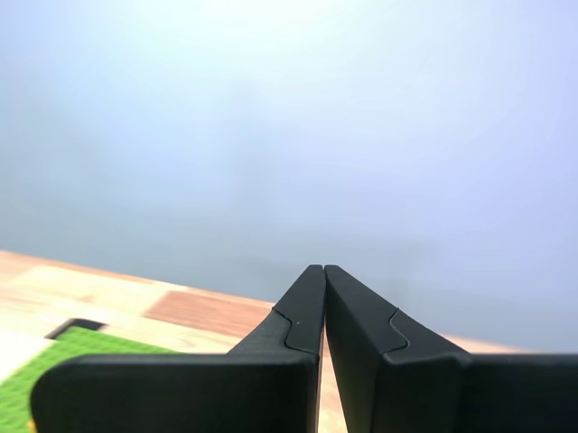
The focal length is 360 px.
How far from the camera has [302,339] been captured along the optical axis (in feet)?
0.203

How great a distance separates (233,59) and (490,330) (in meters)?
1.042

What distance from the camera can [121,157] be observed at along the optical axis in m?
1.148

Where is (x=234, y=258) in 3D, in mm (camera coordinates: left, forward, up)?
(198, 1164, -137)

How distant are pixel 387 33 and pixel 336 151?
303 mm

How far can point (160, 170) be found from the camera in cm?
112.6

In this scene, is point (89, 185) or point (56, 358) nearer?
point (56, 358)

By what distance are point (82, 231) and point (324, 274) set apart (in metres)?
1.432

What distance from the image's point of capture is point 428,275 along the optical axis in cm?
101.0

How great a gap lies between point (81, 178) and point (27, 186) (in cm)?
25.1

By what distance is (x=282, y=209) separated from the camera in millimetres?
1060

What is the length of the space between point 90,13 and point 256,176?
655 millimetres

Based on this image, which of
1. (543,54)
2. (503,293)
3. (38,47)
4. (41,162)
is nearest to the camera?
(543,54)

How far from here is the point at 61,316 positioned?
51.7cm

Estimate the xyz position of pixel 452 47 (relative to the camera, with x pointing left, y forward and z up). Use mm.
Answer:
(-355, 798, 383)

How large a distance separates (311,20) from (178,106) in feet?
1.462

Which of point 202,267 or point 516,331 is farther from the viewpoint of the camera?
point 202,267

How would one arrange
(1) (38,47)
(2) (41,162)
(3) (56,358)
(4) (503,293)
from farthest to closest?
(2) (41,162)
(1) (38,47)
(4) (503,293)
(3) (56,358)

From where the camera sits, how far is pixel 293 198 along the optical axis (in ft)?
3.406

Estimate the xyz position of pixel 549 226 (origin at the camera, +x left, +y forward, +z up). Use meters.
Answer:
(-0.627, 0.870, -0.026)

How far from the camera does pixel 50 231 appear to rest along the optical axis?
1.328 m

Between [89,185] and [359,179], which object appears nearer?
[359,179]

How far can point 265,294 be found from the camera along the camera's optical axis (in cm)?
118.3
